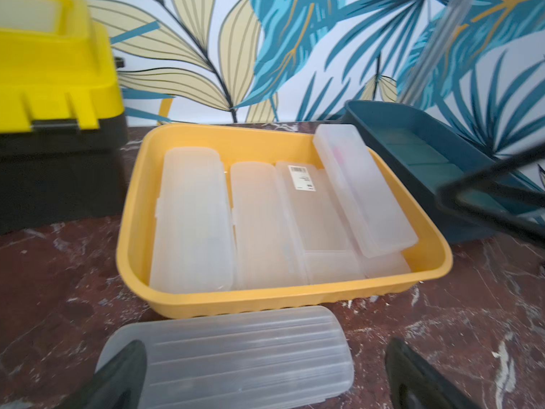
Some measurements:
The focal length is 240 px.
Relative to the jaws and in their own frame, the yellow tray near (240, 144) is 37 millimeters to the left, 7 millimeters up and 310 millimeters forward.
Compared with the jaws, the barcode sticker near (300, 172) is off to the right.
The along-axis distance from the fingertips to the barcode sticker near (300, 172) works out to 311 millimeters.
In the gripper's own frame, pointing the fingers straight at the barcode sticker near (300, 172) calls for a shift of 57 millimeters to the right and 36 millimeters down.
